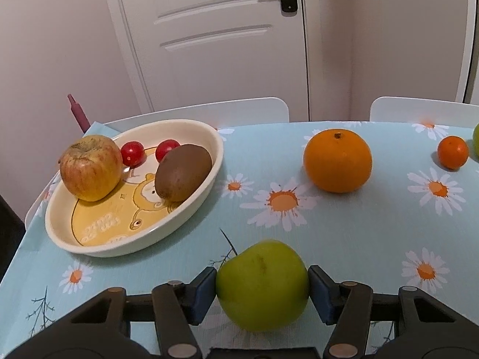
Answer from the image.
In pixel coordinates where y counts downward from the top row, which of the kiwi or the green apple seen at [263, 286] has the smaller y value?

The kiwi.

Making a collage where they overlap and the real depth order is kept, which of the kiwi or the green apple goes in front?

The green apple.

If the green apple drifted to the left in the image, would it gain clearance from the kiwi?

No.

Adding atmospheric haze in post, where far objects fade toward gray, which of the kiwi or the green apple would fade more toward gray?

The kiwi.

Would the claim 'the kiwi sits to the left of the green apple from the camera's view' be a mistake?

No.

